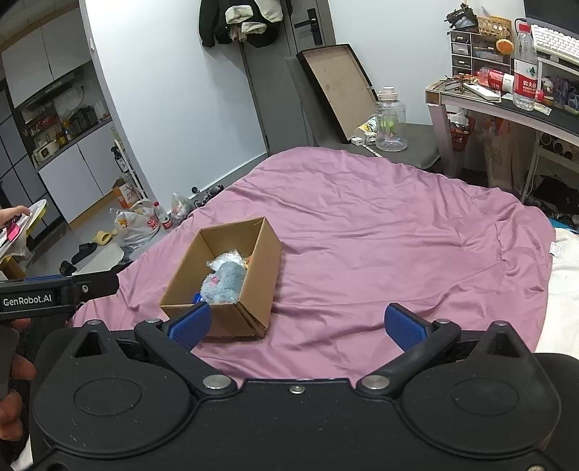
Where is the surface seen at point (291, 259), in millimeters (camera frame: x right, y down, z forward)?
(-10, 39, 527)

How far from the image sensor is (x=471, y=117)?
79.6 centimetres

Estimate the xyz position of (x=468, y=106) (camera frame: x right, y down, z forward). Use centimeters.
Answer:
(42.2, -32.7, 50.9)

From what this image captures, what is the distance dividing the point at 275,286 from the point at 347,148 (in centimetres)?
69.5

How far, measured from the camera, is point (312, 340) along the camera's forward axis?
0.382 meters

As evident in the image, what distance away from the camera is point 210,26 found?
1.175m

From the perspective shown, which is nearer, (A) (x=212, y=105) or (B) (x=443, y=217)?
(B) (x=443, y=217)

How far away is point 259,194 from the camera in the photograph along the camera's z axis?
751 mm

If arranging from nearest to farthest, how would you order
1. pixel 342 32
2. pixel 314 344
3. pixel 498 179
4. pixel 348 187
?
1. pixel 314 344
2. pixel 348 187
3. pixel 498 179
4. pixel 342 32

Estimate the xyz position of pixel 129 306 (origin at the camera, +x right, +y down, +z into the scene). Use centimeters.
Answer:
(-39.5, 15.6, 53.3)

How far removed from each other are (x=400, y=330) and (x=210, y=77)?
1821 mm

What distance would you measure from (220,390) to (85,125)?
3.063m

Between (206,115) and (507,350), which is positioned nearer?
(507,350)

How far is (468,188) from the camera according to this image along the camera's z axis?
1.868ft

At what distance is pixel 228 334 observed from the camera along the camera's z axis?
1.282 feet

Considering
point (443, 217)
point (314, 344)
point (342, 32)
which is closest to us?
point (314, 344)

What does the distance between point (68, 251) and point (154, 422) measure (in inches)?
102.75

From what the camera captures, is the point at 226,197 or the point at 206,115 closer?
the point at 226,197

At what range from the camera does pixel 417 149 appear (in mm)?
848

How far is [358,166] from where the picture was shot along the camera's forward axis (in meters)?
0.746

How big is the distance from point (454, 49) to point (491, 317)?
2.781 feet

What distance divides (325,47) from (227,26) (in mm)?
682

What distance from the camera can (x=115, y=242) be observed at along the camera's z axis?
159.9cm
